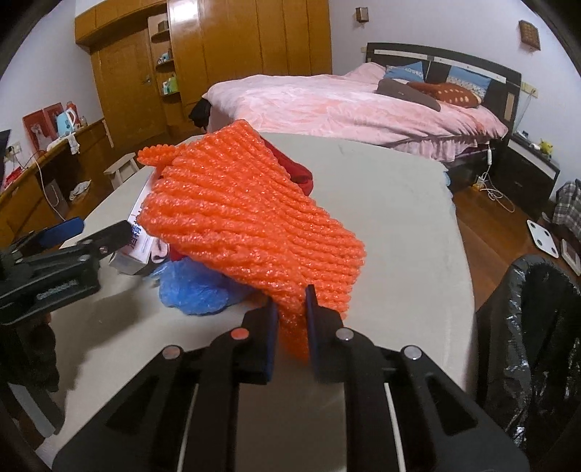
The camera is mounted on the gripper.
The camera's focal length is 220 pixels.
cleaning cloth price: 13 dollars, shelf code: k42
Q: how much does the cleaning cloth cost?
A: the cleaning cloth costs 13 dollars.
Q: The blue crumpled plastic bag at (x=196, y=283) closer than the surface at (x=150, y=239)?
A: Yes
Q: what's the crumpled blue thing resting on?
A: it's resting on the pale table.
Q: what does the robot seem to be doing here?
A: it seems to be picking up or moving a shaggy orange cloth-like item with its gripper.
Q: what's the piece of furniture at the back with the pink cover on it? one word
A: bed
